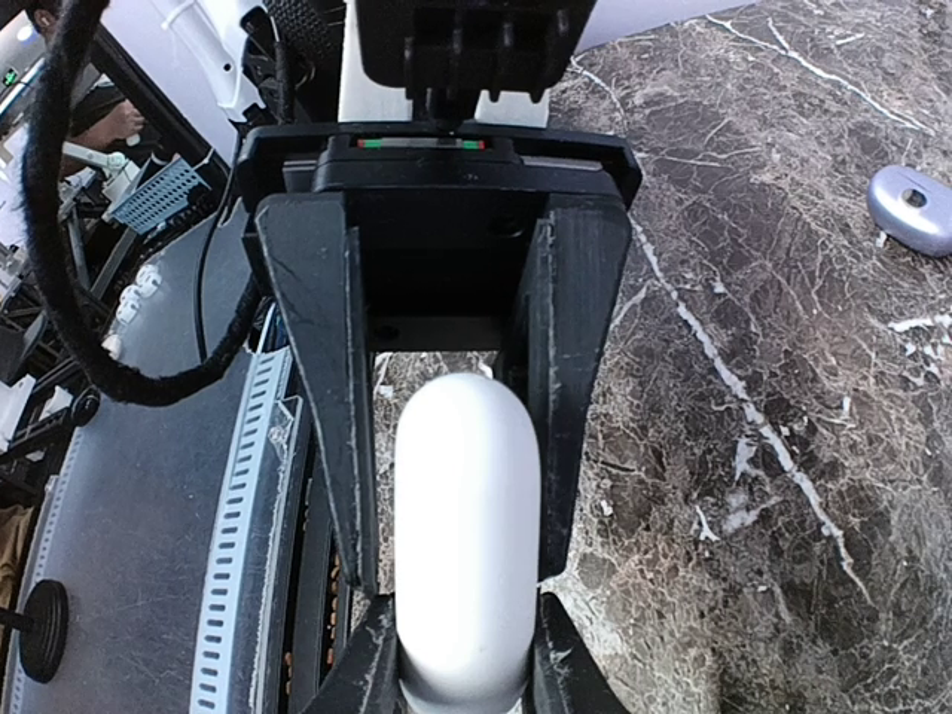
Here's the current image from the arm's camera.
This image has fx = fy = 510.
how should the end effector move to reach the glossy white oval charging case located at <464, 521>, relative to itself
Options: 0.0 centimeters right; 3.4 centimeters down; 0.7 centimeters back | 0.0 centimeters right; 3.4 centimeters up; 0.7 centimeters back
0.0 centimeters right; 3.4 centimeters up; 0.7 centimeters back
